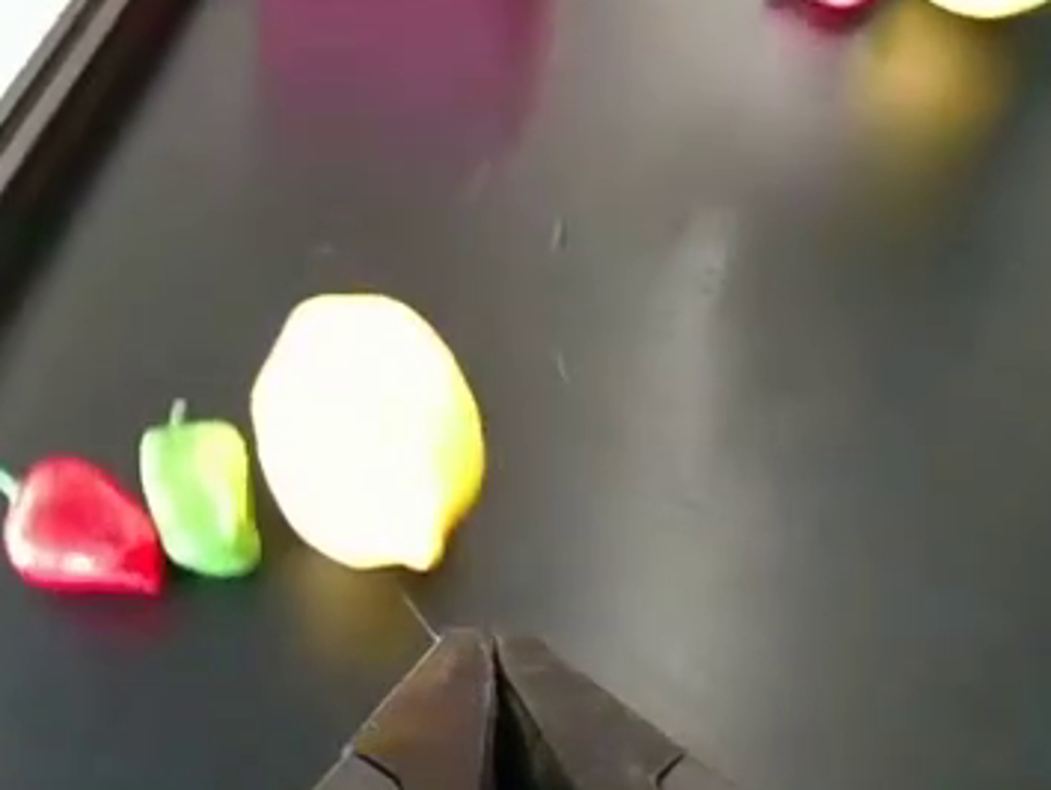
Let's figure out how wide the yellow lemon-like fruit seen at (366, 420) is. Roughly is fine. Answer: 5 centimetres
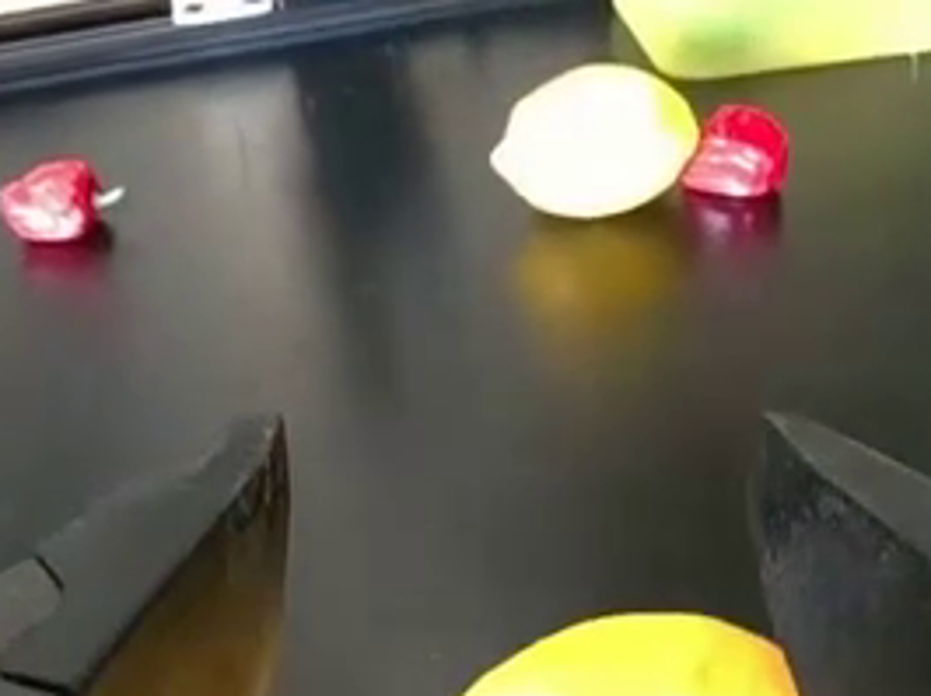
Let's figure out how wide the yellow lemon seen at (600, 141) is. Roughly is fine. Answer: 6 centimetres
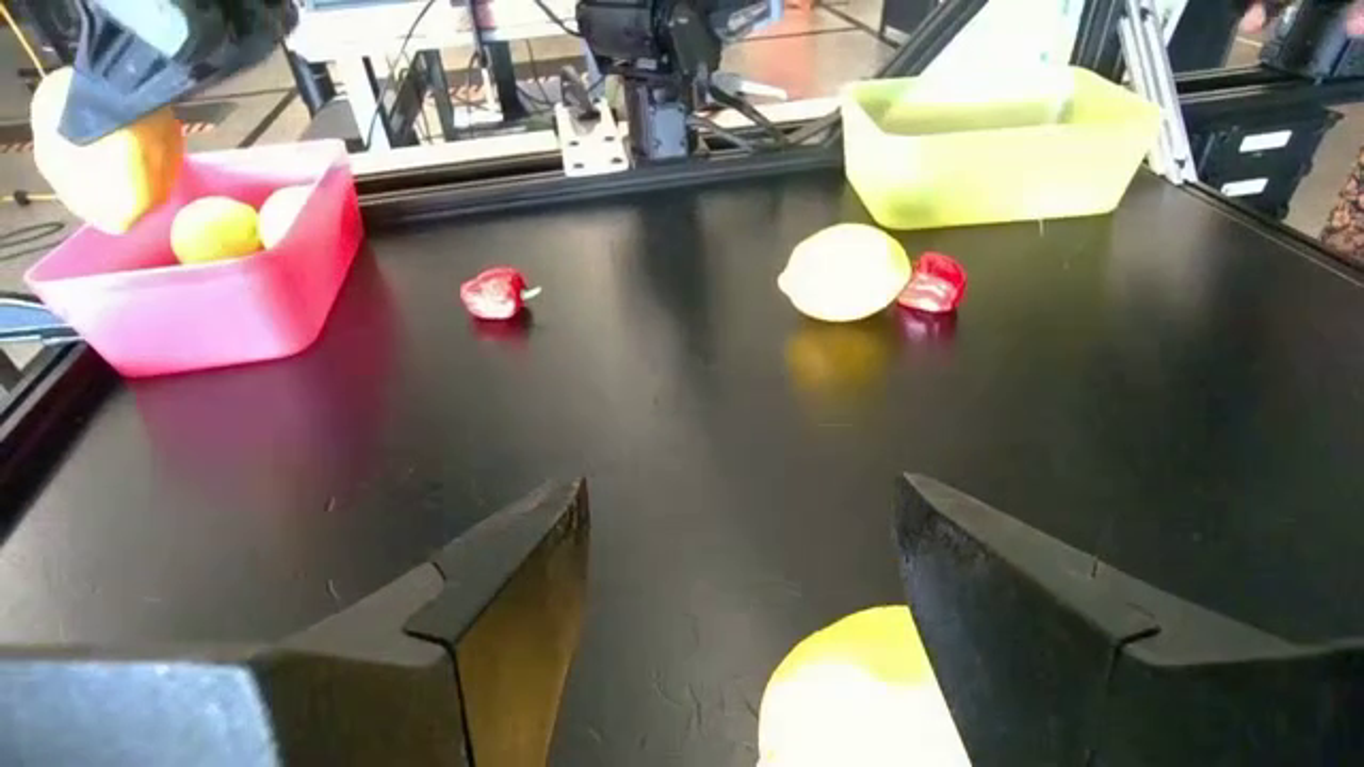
Let's figure out how wide the red pepper seen at (495, 295) is. Roughly is fine. Answer: 4 centimetres
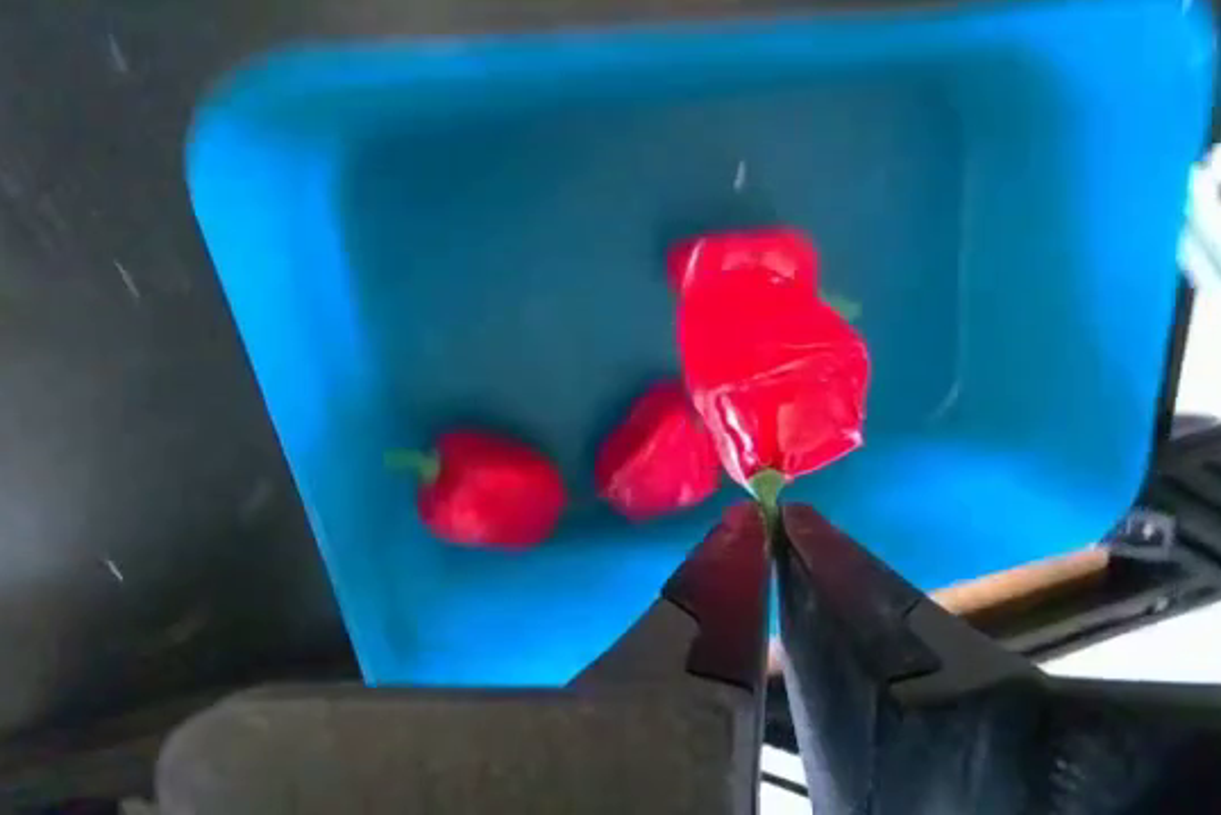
Let's figure out how wide the small toy pepper seen at (493, 493) is. Roughly is fine. Answer: 3 centimetres
